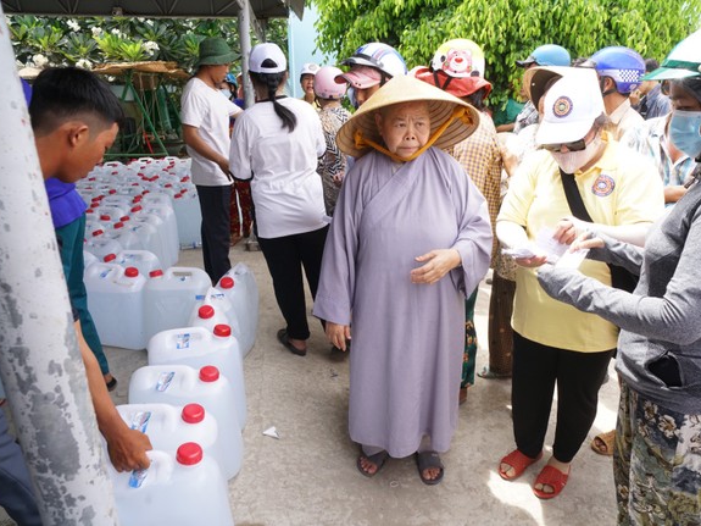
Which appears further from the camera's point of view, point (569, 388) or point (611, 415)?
point (611, 415)

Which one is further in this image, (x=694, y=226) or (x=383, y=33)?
(x=383, y=33)

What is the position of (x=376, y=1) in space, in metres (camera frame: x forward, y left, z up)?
(8.35, -0.41, 4.20)

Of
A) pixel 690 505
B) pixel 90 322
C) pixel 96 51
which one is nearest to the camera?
pixel 690 505

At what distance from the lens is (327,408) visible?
275cm

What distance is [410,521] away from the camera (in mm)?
2045

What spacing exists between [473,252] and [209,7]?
6489mm

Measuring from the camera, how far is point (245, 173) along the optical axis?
3.02m

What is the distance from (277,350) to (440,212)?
1715 millimetres

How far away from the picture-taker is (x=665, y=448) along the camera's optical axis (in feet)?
4.51

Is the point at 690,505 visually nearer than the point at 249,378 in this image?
Yes

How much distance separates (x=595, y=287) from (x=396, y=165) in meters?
0.91

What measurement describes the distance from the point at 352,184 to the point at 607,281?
3.25 feet

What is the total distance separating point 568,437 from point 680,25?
27.0 ft

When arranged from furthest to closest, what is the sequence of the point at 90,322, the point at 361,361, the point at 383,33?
1. the point at 383,33
2. the point at 90,322
3. the point at 361,361

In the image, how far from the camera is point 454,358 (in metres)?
2.14

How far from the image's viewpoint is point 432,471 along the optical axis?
7.34 feet

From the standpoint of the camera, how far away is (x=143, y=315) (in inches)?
121

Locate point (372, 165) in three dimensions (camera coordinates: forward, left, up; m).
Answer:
(2.02, -0.09, 0.38)

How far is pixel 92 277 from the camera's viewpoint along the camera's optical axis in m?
3.06

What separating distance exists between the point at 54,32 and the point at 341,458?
49.3 feet

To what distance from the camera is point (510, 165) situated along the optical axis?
250cm

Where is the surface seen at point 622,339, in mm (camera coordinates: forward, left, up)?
(1483, -780, -220)
